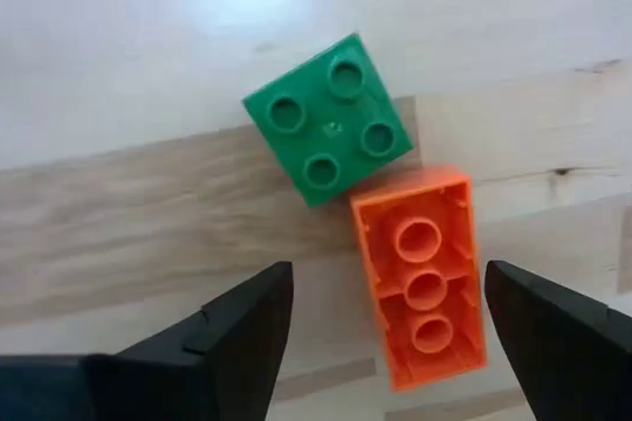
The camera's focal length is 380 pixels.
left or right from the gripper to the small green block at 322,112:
left
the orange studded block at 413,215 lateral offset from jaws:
right by 0.7 cm
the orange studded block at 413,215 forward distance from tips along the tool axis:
0.6 cm
